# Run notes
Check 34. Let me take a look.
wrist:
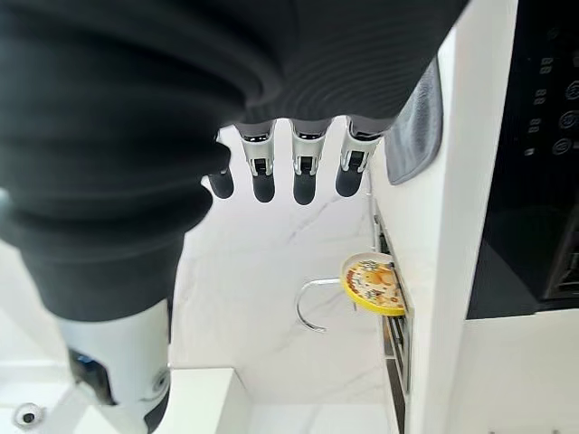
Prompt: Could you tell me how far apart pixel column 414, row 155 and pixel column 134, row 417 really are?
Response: Roughly 38.3cm.

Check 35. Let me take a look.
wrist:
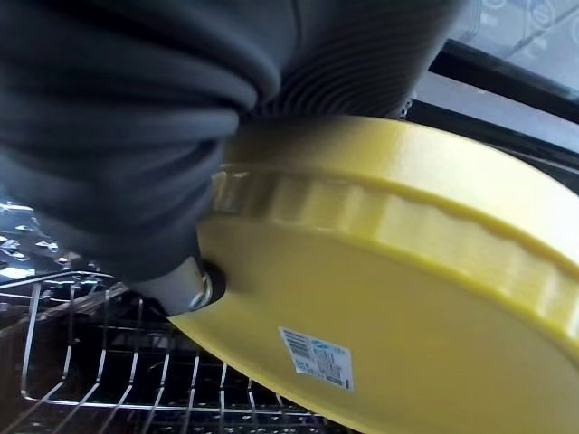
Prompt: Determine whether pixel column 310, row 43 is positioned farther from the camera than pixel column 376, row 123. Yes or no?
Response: No.

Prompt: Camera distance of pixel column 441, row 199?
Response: Roughly 6.9cm.

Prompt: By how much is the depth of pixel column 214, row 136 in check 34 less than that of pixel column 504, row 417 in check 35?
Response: 6.6cm.

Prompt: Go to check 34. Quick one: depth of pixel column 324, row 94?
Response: Roughly 7.9cm.

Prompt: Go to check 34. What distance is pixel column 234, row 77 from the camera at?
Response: Roughly 5.8cm.

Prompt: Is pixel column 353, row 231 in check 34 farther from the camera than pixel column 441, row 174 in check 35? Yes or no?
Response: Yes.

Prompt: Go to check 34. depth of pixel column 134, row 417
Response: Roughly 7.8cm.

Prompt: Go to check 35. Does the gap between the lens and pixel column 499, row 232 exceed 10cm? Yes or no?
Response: No.

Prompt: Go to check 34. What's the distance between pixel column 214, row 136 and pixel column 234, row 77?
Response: Roughly 1.4cm.

